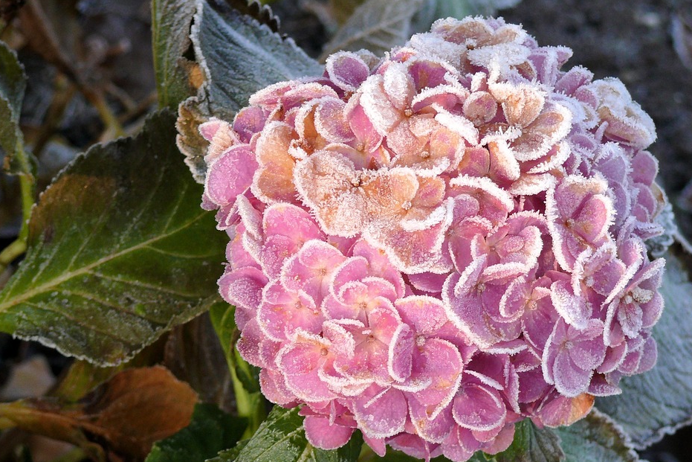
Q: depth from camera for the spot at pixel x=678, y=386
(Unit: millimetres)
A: about 612 mm
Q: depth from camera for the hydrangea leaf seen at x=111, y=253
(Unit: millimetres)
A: about 558 mm
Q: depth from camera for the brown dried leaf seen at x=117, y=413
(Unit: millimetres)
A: about 594 mm
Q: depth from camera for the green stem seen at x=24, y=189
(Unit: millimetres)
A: about 582 mm
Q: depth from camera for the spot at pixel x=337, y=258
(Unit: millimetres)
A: about 469 mm
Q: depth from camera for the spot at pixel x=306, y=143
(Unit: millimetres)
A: about 476 mm
